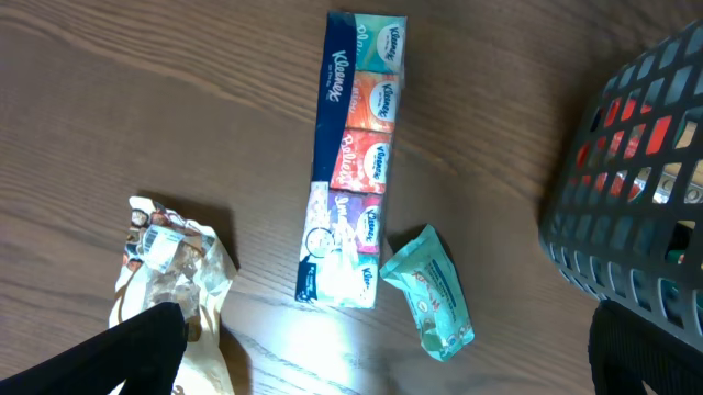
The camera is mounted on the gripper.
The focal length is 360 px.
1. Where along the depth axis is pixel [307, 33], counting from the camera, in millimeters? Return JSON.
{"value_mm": 377}
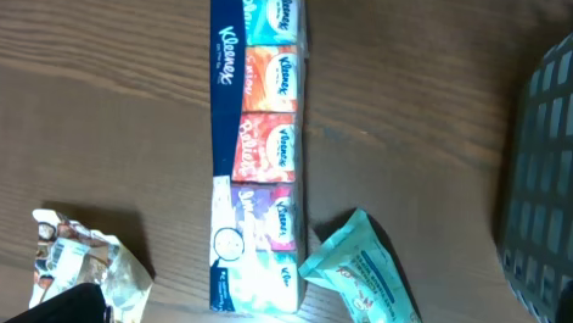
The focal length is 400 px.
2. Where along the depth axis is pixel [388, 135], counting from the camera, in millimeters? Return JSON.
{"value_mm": 363}
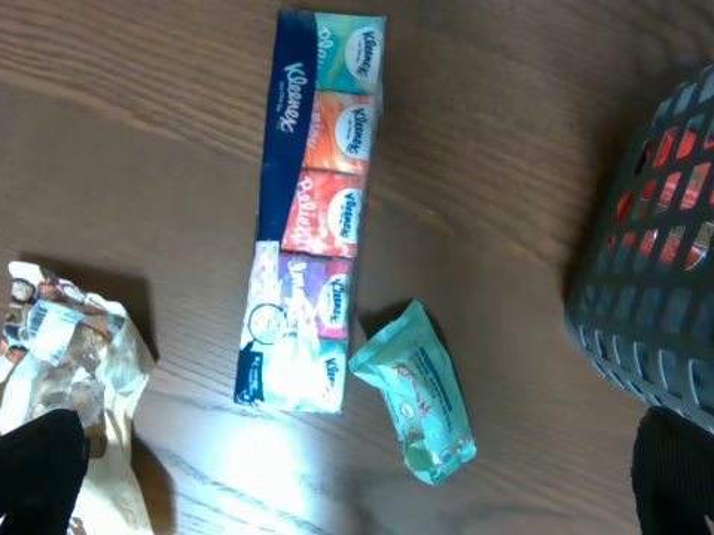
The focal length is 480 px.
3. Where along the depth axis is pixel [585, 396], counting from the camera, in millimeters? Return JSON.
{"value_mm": 403}
